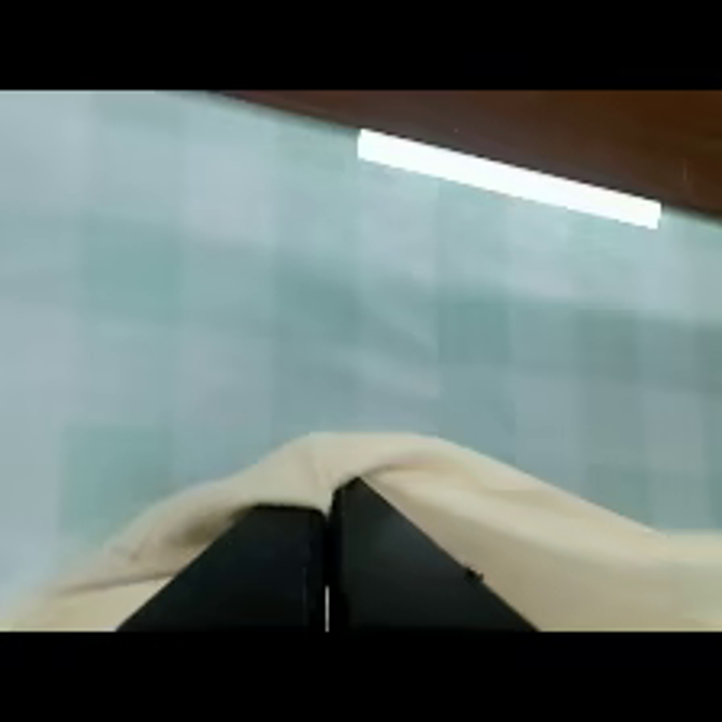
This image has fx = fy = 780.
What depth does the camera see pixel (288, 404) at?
318 millimeters

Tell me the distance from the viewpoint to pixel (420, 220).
360 millimeters

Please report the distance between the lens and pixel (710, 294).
425 millimeters

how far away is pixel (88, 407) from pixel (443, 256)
174 millimeters

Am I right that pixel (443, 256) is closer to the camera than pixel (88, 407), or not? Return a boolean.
false

